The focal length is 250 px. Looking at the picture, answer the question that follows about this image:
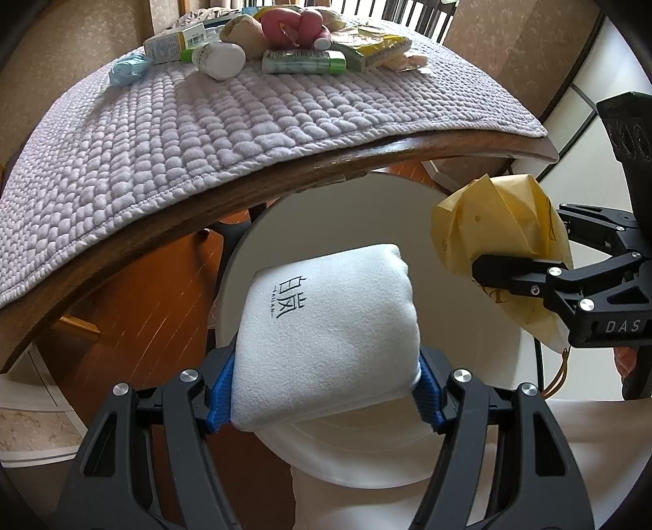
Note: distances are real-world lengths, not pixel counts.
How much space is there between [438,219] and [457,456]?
13.3 cm

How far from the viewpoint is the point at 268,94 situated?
146 millimetres

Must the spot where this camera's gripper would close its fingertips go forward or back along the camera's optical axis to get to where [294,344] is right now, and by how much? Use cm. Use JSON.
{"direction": "back", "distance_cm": 4.9}

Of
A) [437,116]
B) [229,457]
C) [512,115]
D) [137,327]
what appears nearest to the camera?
[437,116]

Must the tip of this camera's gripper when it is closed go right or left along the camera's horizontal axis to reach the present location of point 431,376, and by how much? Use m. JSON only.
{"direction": "right", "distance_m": 0.038}

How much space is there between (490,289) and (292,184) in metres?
0.128

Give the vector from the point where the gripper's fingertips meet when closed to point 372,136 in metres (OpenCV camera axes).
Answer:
(0.031, -0.115, 0.007)

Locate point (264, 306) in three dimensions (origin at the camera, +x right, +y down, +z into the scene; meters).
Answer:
(-0.022, 0.015, 0.093)

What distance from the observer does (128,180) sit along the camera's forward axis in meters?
0.107

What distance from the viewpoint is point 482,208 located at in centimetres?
11.6

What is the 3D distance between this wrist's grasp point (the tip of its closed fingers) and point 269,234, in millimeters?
103

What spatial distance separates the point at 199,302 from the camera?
3.089ft

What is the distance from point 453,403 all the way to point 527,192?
117 millimetres

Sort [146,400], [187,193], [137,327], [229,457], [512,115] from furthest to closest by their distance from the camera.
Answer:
[137,327] → [229,457] → [512,115] → [187,193] → [146,400]

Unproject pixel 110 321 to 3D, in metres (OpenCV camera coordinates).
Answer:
(-0.982, 0.252, 0.829)

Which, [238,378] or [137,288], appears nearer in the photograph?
[238,378]

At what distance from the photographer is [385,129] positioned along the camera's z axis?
142 millimetres

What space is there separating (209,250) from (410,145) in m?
1.048

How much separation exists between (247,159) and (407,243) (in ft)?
0.571

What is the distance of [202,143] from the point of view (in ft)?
0.398

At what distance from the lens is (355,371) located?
74mm

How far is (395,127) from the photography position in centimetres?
14.4

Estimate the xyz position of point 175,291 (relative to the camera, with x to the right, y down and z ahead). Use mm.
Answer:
(-626, 105, 938)

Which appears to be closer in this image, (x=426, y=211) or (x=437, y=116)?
(x=437, y=116)

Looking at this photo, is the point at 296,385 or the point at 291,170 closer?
the point at 296,385

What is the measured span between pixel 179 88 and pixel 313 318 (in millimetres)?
217

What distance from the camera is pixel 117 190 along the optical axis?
0.104 m
